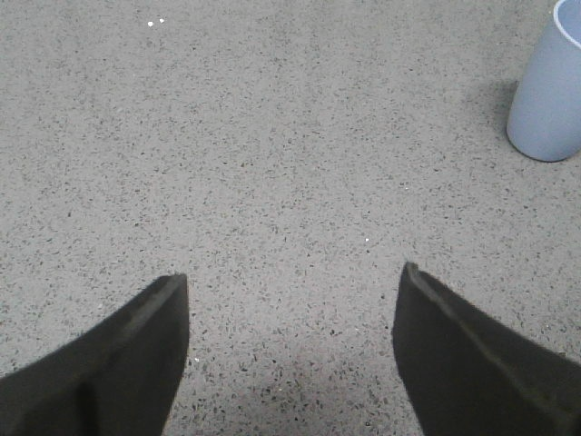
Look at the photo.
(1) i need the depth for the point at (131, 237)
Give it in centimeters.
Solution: 30.5 centimeters.
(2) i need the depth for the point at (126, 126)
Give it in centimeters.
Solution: 36.3 centimeters.
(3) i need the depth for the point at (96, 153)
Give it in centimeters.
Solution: 34.6 centimeters.
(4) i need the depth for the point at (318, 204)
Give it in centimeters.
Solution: 32.5 centimeters.
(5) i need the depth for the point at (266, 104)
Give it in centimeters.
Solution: 38.3 centimeters.
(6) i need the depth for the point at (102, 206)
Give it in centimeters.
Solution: 31.9 centimeters.
